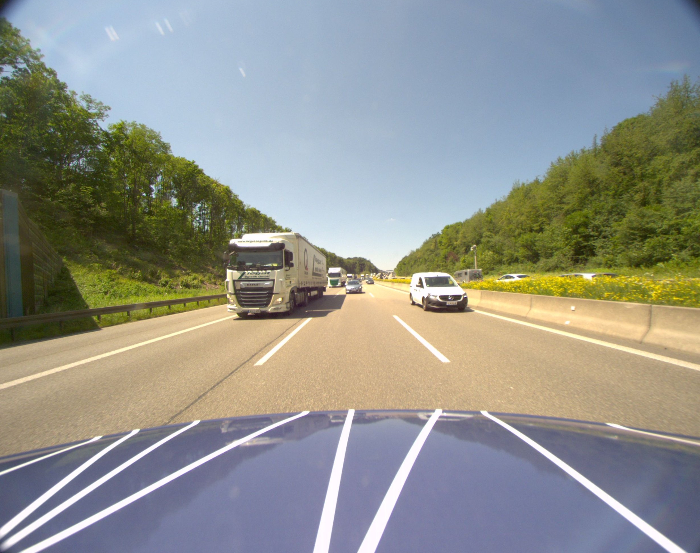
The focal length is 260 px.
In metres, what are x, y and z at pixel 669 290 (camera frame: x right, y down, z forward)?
(6.75, 0.30, 5.40)

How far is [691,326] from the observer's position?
4546 millimetres

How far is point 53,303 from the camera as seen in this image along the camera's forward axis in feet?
48.4

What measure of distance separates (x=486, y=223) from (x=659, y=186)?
4297 centimetres

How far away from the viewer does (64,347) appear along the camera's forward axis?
7311 millimetres

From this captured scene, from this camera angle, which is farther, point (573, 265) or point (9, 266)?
point (573, 265)

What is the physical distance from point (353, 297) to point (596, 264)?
113 ft

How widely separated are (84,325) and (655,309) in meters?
17.4

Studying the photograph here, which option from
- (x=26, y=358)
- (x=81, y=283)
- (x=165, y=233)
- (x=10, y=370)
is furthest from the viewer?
(x=165, y=233)

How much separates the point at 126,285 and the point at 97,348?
22.1m

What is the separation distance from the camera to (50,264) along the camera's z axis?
16703mm

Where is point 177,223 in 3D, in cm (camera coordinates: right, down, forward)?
(-3539, -1078, 5335)

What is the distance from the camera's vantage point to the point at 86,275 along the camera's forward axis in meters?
22.2

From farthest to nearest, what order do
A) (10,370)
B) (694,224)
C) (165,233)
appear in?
(165,233) → (694,224) → (10,370)

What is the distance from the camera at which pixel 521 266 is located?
178 feet

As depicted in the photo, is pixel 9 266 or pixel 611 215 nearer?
pixel 9 266

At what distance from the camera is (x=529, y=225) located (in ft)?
169

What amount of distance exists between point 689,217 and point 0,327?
45657mm

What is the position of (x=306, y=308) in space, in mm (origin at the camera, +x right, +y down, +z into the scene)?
(-2583, 1919, 15207)

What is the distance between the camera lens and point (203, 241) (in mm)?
68303

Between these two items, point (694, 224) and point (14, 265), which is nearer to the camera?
point (14, 265)

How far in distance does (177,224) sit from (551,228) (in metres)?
73.6

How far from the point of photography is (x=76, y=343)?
783 centimetres
